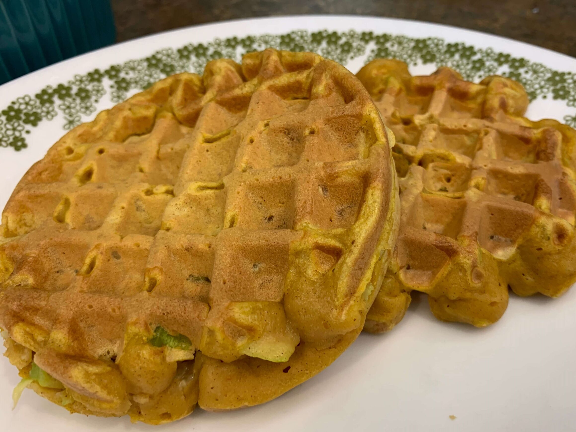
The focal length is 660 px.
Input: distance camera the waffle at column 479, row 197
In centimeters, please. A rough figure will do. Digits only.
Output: 24
